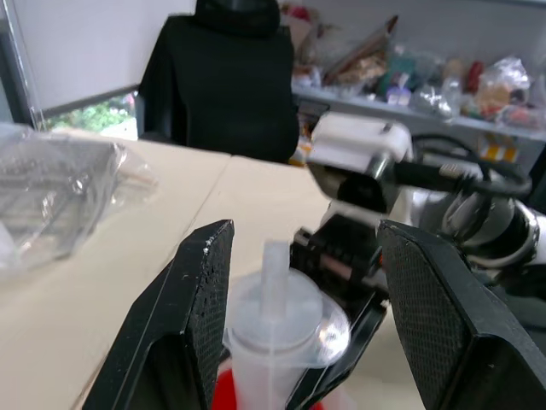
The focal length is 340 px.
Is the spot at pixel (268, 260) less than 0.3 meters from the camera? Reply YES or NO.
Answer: YES.
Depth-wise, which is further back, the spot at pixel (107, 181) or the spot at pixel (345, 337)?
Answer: The spot at pixel (107, 181).
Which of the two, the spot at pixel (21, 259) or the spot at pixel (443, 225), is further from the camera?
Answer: The spot at pixel (21, 259).
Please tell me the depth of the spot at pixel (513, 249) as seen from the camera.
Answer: Around 0.284 meters.
